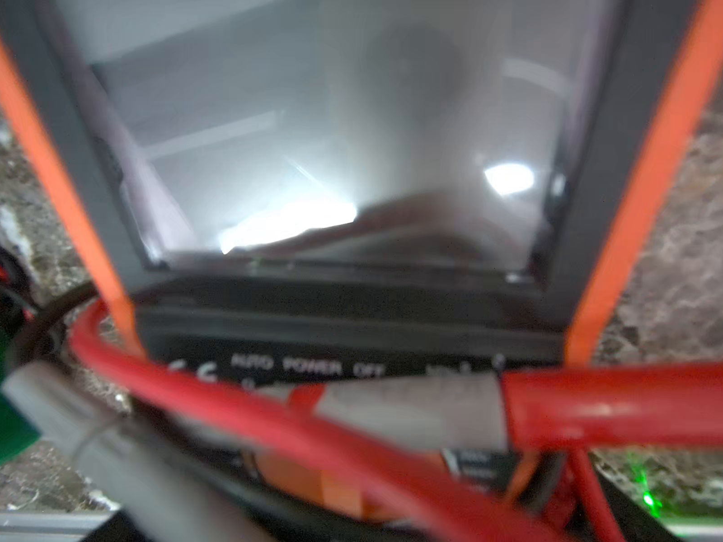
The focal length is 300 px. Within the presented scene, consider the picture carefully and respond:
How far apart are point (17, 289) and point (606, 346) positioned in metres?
0.20

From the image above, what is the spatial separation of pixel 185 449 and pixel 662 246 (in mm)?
109

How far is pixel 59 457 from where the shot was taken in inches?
6.28

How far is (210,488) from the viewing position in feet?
0.14

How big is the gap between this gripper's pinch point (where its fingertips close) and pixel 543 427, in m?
0.07

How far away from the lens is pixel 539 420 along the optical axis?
0.119 ft

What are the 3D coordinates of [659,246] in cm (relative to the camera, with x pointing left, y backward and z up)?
(-7.5, -7.3, 0.6)

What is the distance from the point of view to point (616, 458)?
0.327ft

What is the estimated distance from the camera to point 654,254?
74 millimetres

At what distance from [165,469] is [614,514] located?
8.1 centimetres

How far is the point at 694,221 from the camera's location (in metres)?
0.07

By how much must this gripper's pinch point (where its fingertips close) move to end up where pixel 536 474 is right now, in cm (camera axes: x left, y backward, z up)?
(-2.2, 4.9, 2.1)

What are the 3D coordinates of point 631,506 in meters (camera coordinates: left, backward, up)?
(-0.056, -0.060, -0.046)

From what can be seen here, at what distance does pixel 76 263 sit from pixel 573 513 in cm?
15.1

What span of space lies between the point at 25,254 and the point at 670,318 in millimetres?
204

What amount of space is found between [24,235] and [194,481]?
4.60 inches

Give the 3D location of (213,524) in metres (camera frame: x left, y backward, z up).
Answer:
(0.019, -0.041, -0.031)

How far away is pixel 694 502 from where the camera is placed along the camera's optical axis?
101 mm

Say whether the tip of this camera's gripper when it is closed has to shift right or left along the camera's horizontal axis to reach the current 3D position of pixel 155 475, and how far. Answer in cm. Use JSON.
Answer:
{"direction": "left", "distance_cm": 3.4}

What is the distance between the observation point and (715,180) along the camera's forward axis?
0.07 meters

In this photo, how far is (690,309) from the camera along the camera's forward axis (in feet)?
0.25
